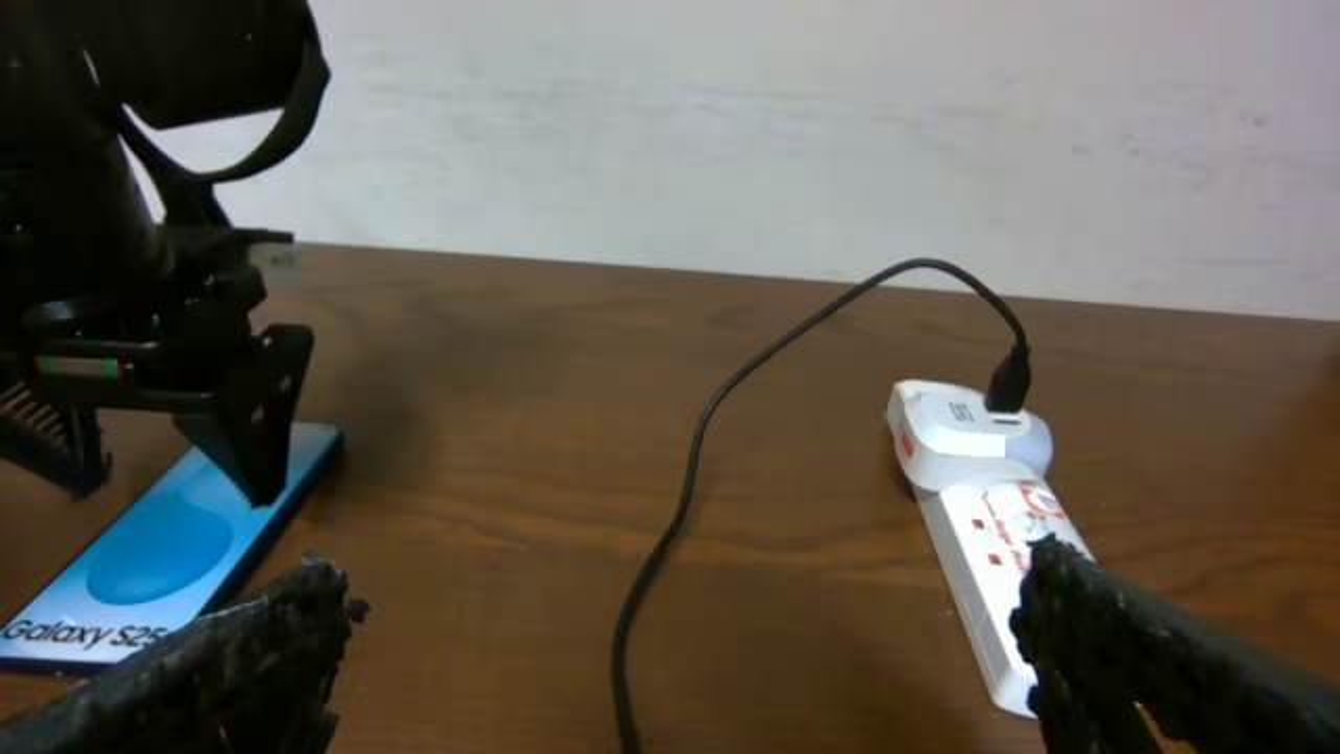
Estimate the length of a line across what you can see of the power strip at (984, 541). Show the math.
Actual size ≈ 6.5 cm
Opposite edges: (939, 559), (1062, 511)
Apparent size = sqrt((1062 - 939)^2 + (559 - 511)^2) = 132 px
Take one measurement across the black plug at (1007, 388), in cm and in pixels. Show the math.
Actual size ≈ 3.2 cm
Opposite edges: (1000, 411), (1022, 347)
Apparent size = sqrt((1022 - 1000)^2 + (411 - 347)^2) = 68 px
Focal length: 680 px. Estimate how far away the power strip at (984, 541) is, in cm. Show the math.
Depth = focal length * actual size / apparent size = 680 * 6.5 / 132 = 33.5 cm
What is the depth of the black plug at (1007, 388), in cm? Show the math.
Depth = focal length * actual size / apparent size = 680 * 3.2 / 68 = 32.0 cm
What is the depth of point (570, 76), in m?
0.538
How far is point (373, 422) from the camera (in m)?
0.403
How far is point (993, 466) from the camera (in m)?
0.323
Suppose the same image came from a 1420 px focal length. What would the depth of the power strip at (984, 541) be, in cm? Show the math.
Depth = focal length * actual size / apparent size = 1420 * 6.5 / 132 = 69.9 cm
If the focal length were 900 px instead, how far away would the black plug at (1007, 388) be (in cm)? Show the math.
Depth = focal length * actual size / apparent size = 900 * 3.2 / 68 = 42.4 cm
